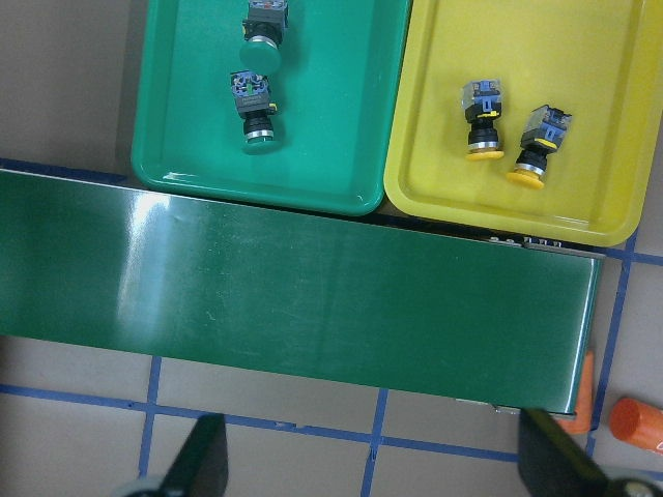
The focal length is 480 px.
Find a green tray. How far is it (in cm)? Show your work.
Position in the image: (335, 85)
Edges: (141, 78), (393, 109)
Size in the image = √((393 − 141)² + (109 − 78)²) = 254 px
Actual size ≈ 24.9 cm
Depth = focal length × actual size ÷ size in the image = 480 × 24.9 ÷ 254 = 47.1 cm
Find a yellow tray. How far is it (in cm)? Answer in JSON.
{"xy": [583, 57], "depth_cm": 50.1}
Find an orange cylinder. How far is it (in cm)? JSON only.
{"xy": [636, 421], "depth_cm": 50.2}
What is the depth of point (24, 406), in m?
0.521
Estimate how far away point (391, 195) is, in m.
0.481
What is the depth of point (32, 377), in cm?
51.8
